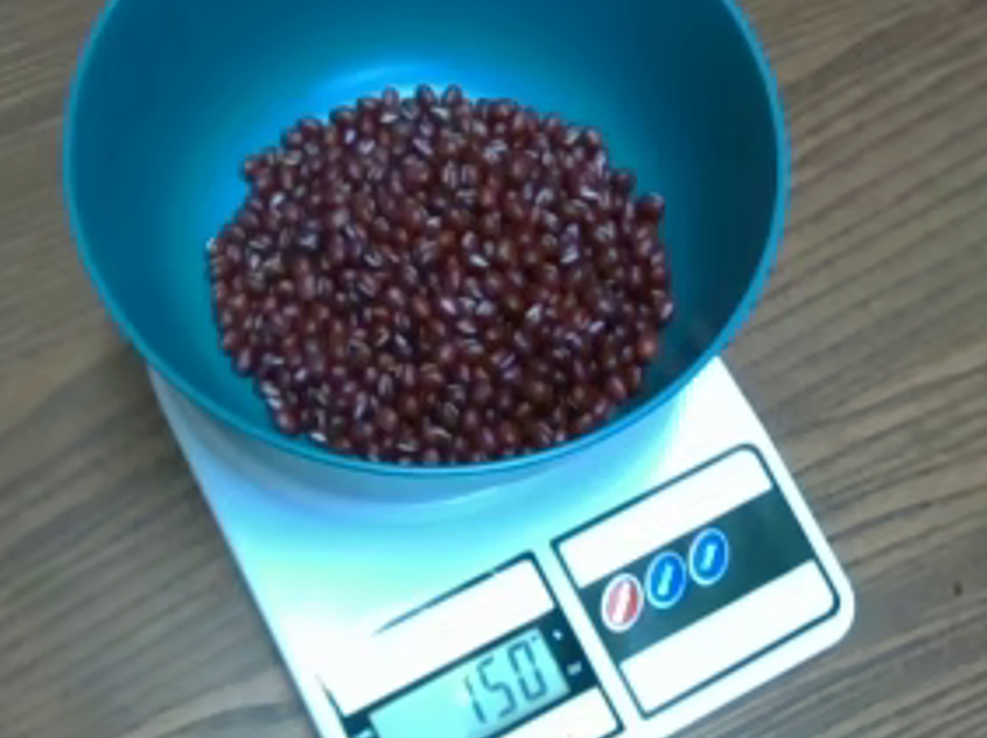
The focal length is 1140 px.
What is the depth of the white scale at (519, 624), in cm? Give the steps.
Real size ≈ 15.2 cm
Edges: (274, 631), (743, 397)
Size in the image = √((743 − 274)² + (631 − 397)²) = 524 px
Depth = focal length × real size ÷ size in the image = 1140 × 15.2 ÷ 524 = 33.1 cm
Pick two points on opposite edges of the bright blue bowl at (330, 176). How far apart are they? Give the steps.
Real size ≈ 16.8 cm
Edges: (68, 176), (785, 176)
Size in the image = 785 − 68 = 717 px
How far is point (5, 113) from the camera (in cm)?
38.4
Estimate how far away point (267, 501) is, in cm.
32.0
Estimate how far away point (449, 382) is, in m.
0.294
